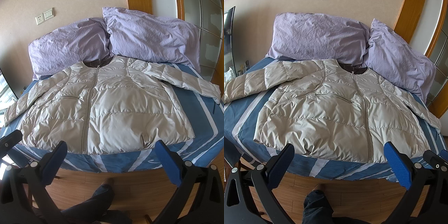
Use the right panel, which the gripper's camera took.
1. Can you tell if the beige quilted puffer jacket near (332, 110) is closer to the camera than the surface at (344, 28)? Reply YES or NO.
YES
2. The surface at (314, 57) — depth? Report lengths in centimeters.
Approximately 50.4 centimeters
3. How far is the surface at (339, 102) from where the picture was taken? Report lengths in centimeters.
Approximately 28.9 centimeters
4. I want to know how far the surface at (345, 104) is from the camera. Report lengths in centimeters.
Approximately 29.1 centimeters
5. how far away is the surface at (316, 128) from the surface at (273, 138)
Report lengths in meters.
Approximately 0.096 meters
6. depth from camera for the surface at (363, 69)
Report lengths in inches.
Approximately 21.7 inches
